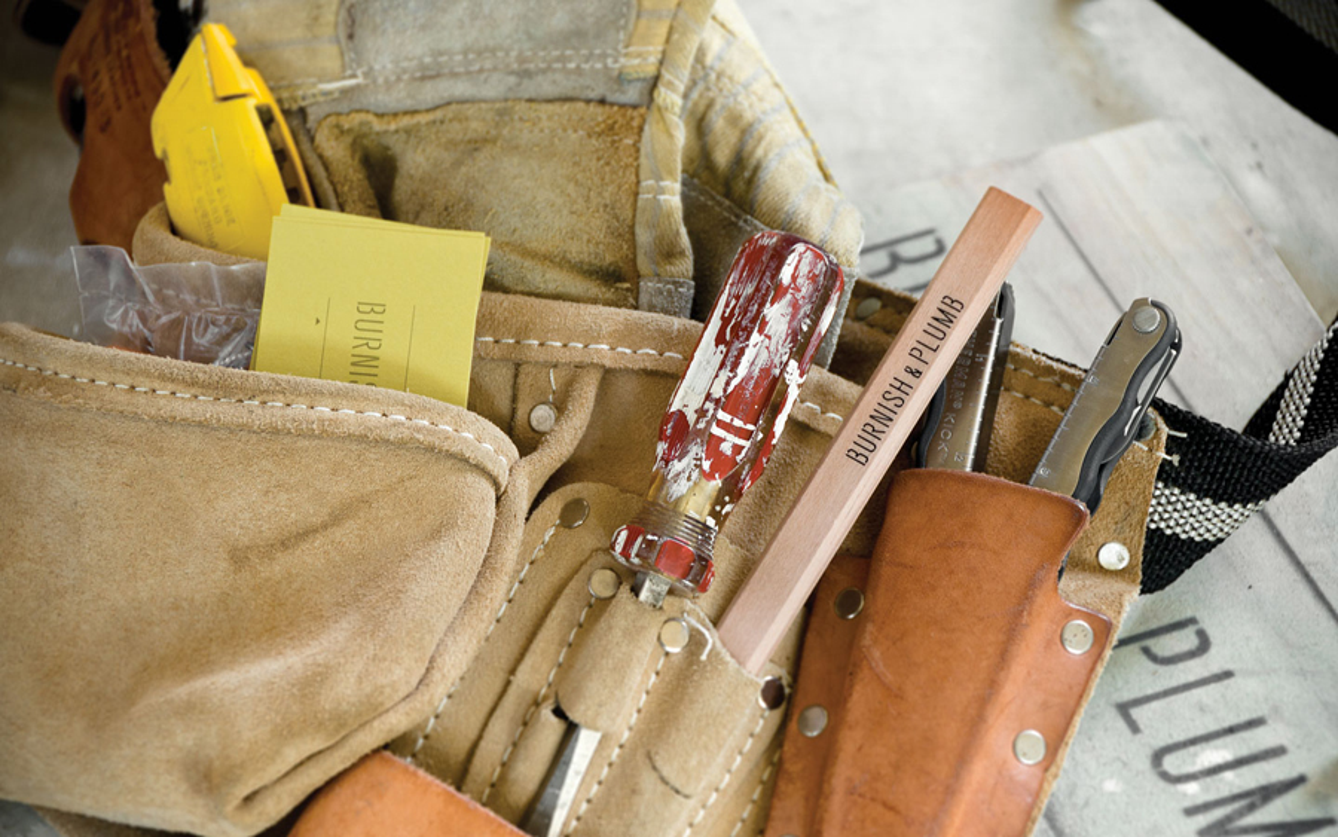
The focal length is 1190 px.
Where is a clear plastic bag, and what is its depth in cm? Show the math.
Location: (170, 306)
Opposite edges: (79, 290), (257, 321)
Apparent span = √((257 − 79)² + (321 − 290)²) = 181 px
Physical span ≈ 5.5 cm
Depth = focal length × physical span / apparent span = 1190 × 5.5 / 181 = 36.2 cm
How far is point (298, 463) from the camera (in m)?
0.311
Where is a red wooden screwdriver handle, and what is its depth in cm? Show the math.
Location: (730, 405)
Opposite edges: (656, 571), (805, 241)
Apparent span = √((805 − 656)² + (571 − 241)²) = 362 px
Physical span ≈ 9.2 cm
Depth = focal length × physical span / apparent span = 1190 × 9.2 / 362 = 30.2 cm
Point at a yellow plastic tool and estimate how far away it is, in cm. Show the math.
Location: (225, 149)
Opposite edges: (201, 27), (249, 256)
Apparent span = √((249 − 201)² + (256 − 27)²) = 234 px
Physical span ≈ 7.3 cm
Depth = focal length × physical span / apparent span = 1190 × 7.3 / 234 = 37.1 cm
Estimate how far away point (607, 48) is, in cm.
35.6
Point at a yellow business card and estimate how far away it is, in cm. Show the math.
Location: (370, 304)
Opposite edges: (266, 286), (472, 321)
Apparent span = √((472 − 266)² + (321 − 286)²) = 209 px
Physical span ≈ 5.9 cm
Depth = focal length × physical span / apparent span = 1190 × 5.9 / 209 = 33.6 cm
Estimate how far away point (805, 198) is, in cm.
36.0
